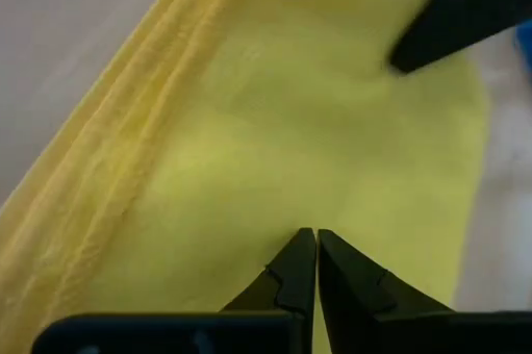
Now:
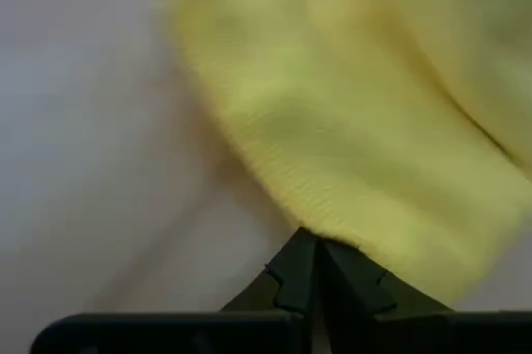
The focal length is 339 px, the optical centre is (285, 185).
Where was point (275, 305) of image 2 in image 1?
on the gripper
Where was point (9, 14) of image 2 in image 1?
out of view
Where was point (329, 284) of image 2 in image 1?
on the gripper
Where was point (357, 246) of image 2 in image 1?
moved
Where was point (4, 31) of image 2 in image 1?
out of view
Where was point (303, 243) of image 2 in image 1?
on the gripper
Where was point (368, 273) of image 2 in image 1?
on the gripper
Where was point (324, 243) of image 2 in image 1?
on the gripper
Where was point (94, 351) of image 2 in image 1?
on the gripper
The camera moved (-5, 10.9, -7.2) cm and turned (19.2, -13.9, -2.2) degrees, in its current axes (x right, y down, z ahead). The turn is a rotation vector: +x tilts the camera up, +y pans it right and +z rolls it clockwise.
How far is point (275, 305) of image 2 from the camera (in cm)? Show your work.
Match in image 1: it moves with the camera, so can't triangulate
Estimated depth ~ 6.0 cm
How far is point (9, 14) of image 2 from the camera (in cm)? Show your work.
Match in image 1: out of view, so can't triangulate
Estimated depth ~ 10.0 cm
